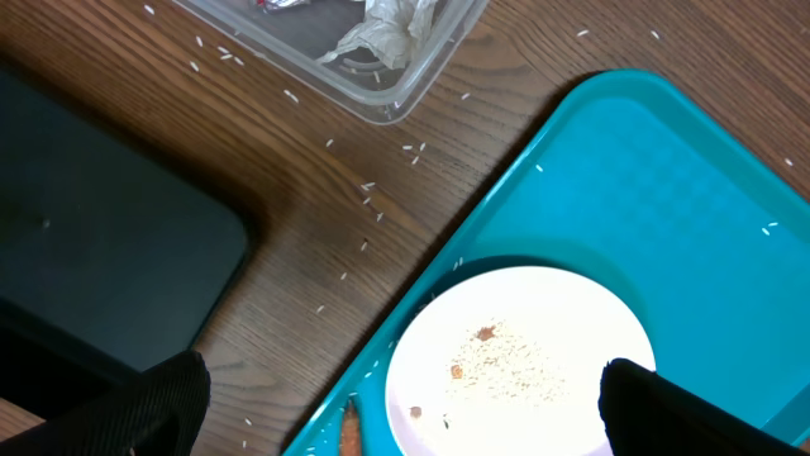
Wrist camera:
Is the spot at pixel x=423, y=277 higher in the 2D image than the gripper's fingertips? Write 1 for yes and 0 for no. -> 1.
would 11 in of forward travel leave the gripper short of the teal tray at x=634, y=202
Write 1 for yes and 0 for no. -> 0
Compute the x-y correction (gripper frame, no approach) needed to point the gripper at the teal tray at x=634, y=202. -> Aligning the claw with the teal tray at x=634, y=202 in the tool frame takes 15.5 cm right and 3.3 cm down.
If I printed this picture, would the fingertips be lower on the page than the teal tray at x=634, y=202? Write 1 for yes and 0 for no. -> 1.
